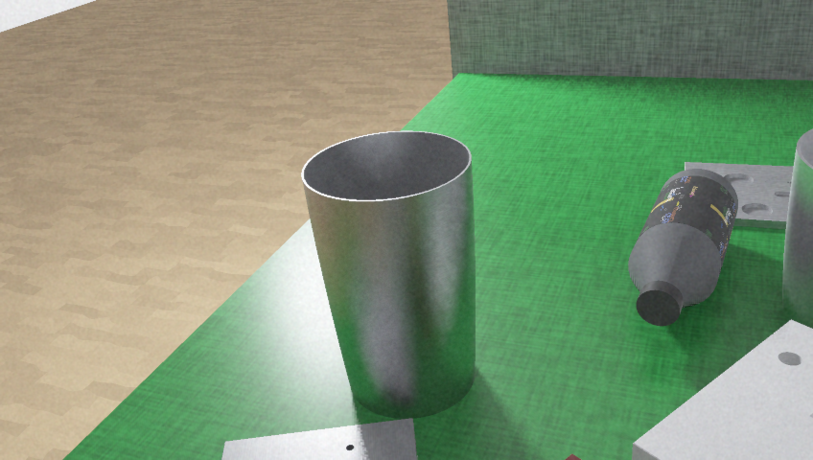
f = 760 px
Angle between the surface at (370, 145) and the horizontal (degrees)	89°
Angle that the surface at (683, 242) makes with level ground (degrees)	33°
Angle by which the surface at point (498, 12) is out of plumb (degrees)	0°
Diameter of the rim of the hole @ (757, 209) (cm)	2.6 cm
